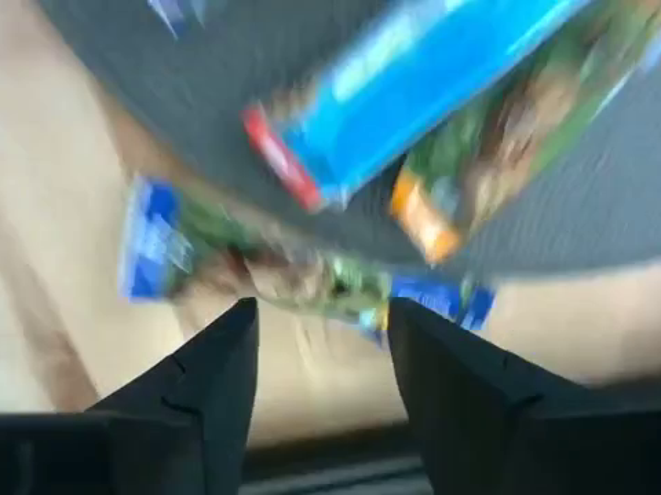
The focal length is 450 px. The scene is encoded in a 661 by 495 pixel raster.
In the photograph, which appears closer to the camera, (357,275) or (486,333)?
(357,275)

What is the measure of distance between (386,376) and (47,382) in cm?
14.3

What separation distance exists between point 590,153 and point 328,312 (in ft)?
0.346

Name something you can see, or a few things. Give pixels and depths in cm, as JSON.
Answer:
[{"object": "tan bar", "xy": [294, 281], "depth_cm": 16.0}, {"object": "light blue bar", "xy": [405, 90], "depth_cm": 13.7}]

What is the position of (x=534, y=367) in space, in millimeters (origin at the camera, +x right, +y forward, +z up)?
(33, 76, -20)

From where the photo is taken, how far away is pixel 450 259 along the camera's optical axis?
17.2 cm

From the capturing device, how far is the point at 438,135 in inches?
5.77

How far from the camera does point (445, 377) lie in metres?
0.085

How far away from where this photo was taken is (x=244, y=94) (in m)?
0.140

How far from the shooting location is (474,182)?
6.00 inches

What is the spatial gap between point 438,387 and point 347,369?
107 mm

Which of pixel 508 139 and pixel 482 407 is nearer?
pixel 482 407

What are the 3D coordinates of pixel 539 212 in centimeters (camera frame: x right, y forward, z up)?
(7.3, 16.5, 1.2)

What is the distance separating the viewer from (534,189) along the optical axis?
0.528ft

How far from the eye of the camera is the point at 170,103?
138 millimetres

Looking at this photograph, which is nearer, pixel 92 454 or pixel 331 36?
pixel 92 454

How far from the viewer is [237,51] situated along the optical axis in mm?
135
